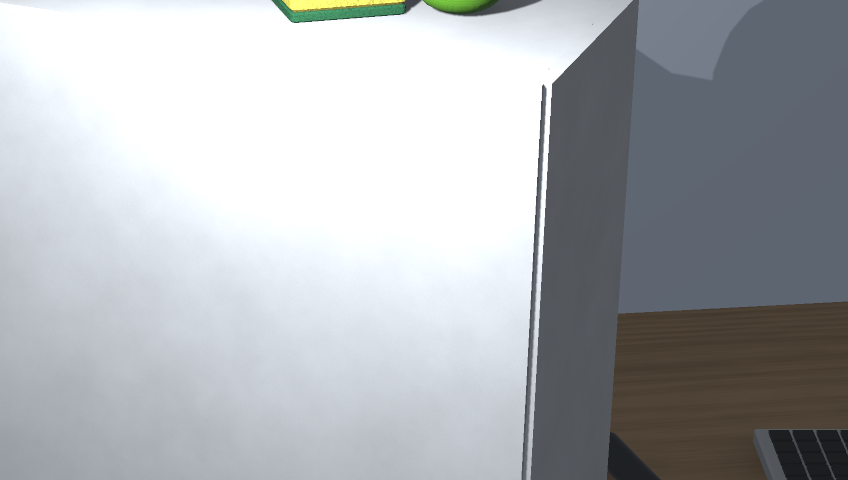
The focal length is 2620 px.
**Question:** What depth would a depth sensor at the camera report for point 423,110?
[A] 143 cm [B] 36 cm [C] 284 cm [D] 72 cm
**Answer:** A

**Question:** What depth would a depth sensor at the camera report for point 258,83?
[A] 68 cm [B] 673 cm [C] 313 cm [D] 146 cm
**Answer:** D

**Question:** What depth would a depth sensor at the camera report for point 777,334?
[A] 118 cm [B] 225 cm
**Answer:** B

